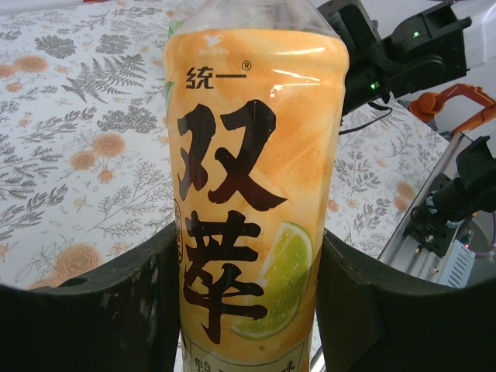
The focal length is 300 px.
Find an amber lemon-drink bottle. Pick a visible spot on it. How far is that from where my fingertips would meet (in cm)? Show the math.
Where the fingertips would meet: pixel (247, 225), depth ≈ 14.9 cm
Amber lemon-drink bottle: pixel (257, 67), depth ≈ 7.6 cm
Ahead = object depth - fingertip depth = 7.6 - 14.9 = -7.3 cm
Right of the fingertips ≈ 0.2 cm
Down from the fingertips ≈ -4.9 cm
Straight-line distance = sqrt(ahead^2 + right^2 + down^2) = sqrt((-7.3)^2 + 0.2^2 + (-4.9)^2) = 8.8 cm
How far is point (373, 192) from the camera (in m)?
0.528
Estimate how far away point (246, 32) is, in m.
0.075
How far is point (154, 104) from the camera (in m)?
0.493
